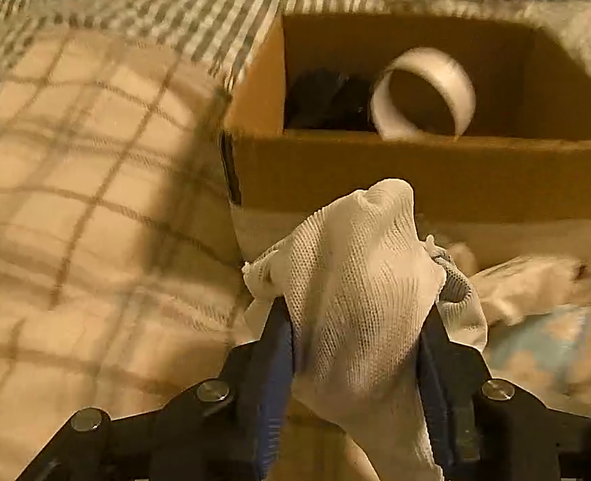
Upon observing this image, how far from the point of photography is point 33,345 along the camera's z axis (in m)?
0.15

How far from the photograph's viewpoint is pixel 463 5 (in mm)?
473

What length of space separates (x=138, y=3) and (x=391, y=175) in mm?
332

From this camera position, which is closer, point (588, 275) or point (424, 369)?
point (424, 369)

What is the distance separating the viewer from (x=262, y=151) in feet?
0.58

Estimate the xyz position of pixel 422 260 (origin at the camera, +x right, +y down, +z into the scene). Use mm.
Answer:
(35, 6, 113)

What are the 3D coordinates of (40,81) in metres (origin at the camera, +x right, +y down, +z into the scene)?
(-0.193, -0.110, 0.258)

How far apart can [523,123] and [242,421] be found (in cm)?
34.1

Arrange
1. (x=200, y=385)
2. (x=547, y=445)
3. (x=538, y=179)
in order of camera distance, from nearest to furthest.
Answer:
1. (x=547, y=445)
2. (x=200, y=385)
3. (x=538, y=179)

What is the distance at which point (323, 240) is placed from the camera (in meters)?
0.11

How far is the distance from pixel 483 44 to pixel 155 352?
0.32m

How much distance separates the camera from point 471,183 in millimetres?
175

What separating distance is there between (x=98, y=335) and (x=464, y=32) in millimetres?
322

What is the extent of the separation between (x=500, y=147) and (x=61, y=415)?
20.9 centimetres

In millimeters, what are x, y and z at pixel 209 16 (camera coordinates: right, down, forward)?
(-91, -217, 373)

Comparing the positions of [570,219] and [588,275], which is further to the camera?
[588,275]

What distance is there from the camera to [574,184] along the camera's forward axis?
0.561ft

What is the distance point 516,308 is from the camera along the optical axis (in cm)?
18.4

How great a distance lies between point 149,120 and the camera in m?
0.28

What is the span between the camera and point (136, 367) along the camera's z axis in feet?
0.51

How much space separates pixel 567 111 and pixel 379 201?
0.736ft

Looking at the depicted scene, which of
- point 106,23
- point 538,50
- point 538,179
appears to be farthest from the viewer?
point 106,23

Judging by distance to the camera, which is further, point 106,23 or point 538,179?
point 106,23
